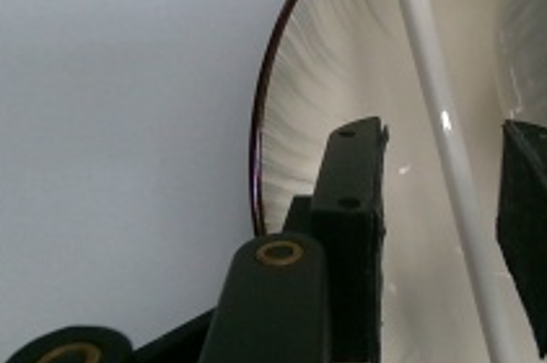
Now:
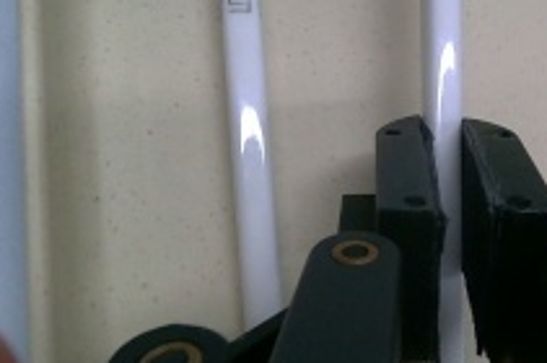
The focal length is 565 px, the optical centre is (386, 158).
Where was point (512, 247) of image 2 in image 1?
on the gripper
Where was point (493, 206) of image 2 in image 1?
on the gripper
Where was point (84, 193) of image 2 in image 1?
out of view
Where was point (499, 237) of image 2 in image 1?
on the gripper
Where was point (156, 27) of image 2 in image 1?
out of view
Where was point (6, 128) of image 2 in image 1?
out of view
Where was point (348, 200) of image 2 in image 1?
on the gripper
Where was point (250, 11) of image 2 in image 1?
out of view
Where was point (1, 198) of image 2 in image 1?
out of view
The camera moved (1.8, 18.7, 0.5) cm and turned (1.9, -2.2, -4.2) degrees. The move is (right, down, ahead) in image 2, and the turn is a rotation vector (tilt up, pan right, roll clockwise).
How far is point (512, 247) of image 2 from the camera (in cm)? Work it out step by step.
Match in image 1: it moves with the camera, so can't triangulate
Depth by eye: about 7.5 cm
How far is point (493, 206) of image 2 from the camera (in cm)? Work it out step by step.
Match in image 1: it moves with the camera, so can't triangulate
Depth by eye: about 7.5 cm
